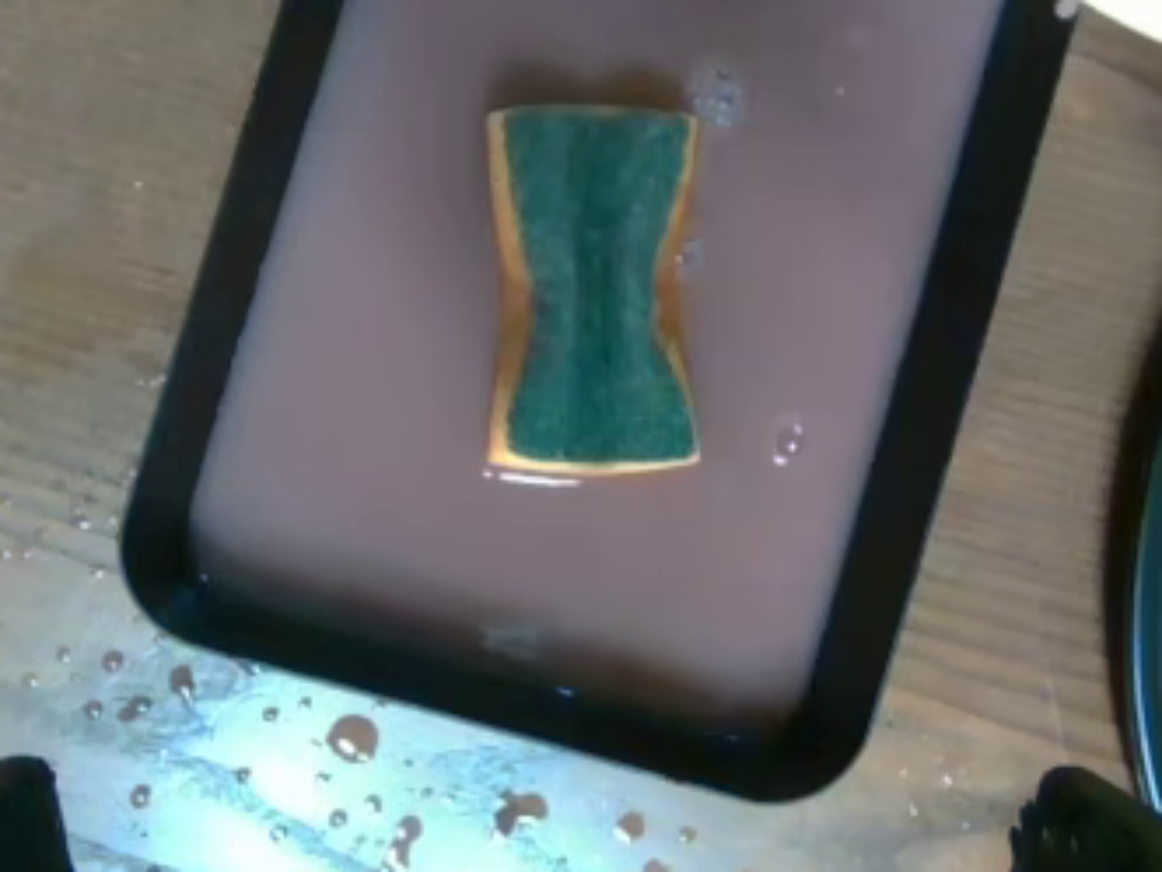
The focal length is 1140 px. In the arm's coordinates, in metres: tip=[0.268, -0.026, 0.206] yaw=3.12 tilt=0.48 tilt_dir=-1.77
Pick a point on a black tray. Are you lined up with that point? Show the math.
Black tray: at (771, 768)
Spot straight below the gripper: (467, 559)
Error right in the picture ≈ 0.084 m
Error up in the picture ≈ -0.058 m
Picture right, in the arm's axes = (cos(yaw), sin(yaw)) = (cos(3.12), sin(3.12)) = (-1.000, 0.022)
Picture up, in the arm's axes = (-sin(yaw), cos(yaw)) = (-0.022, -1.000)
Move = error right × picture right + error up × picture up = 0.084 × (-1.000, 0.022) + (-0.058) × (-0.022, -1.000) = (-0.083, 0.060) m
New position = tip + move = (0.268, -0.026) + (-0.083, 0.060) = (0.185, 0.034) m
Length of the move = √((-0.083)² + 0.060²) = 0.102 m
Lined up (within 0.02 m)? 0.102 ≥ 0.02, so no
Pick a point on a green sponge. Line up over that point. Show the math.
Green sponge: at (593, 162)
Spot straight below the gripper: (467, 559)
Error right in the picture ≈ 0.030 m
Error up in the picture ≈ 0.102 m
Picture right, in the arm's axes = (cos(yaw), sin(yaw)) = (cos(3.12), sin(3.12)) = (-1.000, 0.022)
Picture up, in the arm's axes = (-sin(yaw), cos(yaw)) = (-0.022, -1.000)
Move = error right × picture right + error up × picture up = 0.030 × (-1.000, 0.022) + 0.102 × (-0.022, -1.000) = (-0.032, -0.101) m
New position = tip + move = (0.268, -0.026) + (-0.032, -0.101) = (0.236, -0.127) m
Length of the move = √((-0.032)² + (-0.101)²) = 0.106 m
Lined up to begin with (within 0.02 m)? 0.106 ≥ 0.02, so no
